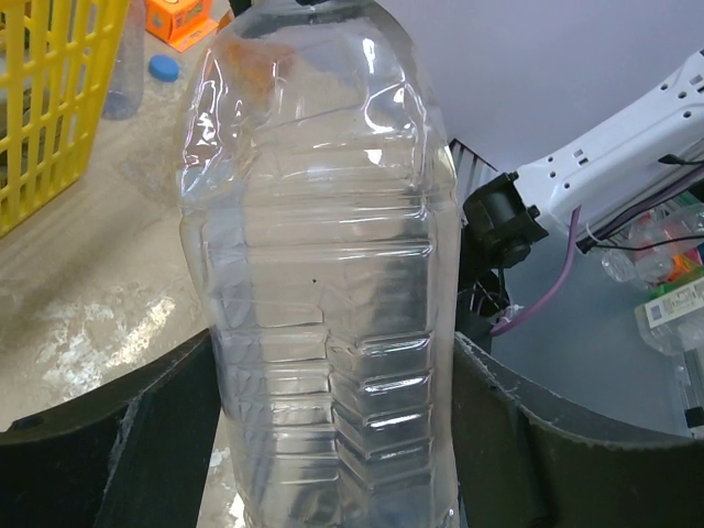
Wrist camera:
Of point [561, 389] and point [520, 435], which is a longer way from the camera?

Point [561, 389]

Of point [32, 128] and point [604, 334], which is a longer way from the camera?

Point [604, 334]

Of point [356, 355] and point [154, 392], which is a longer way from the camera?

Point [356, 355]

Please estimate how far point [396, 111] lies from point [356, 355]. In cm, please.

Around 6.3 cm

